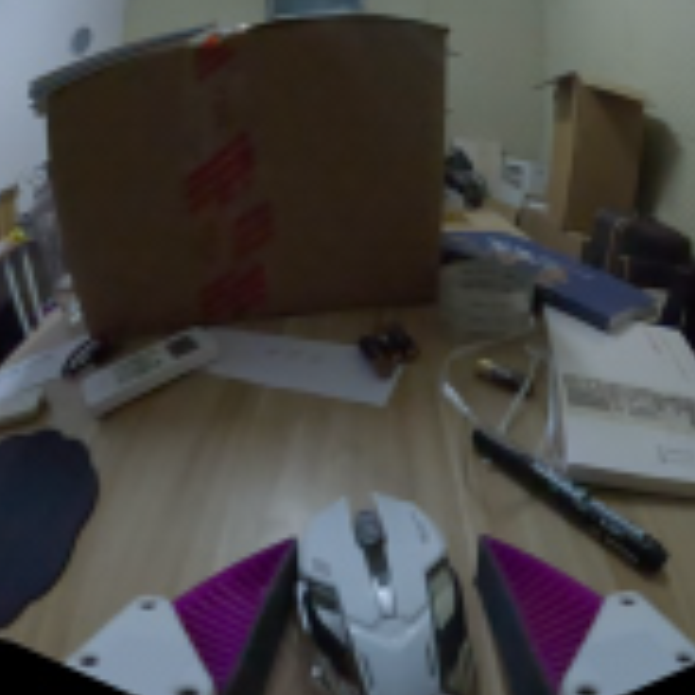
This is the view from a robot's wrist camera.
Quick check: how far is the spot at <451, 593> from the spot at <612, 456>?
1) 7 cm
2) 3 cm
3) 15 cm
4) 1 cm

3)

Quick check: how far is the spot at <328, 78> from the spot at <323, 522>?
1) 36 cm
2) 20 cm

1)

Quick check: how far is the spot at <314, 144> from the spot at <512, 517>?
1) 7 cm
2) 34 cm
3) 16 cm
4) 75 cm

2)

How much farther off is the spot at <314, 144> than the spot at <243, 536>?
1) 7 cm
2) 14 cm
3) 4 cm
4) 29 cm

2)

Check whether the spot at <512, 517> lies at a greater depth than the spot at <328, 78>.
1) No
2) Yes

1)

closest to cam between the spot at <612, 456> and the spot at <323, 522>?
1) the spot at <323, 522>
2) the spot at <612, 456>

1)

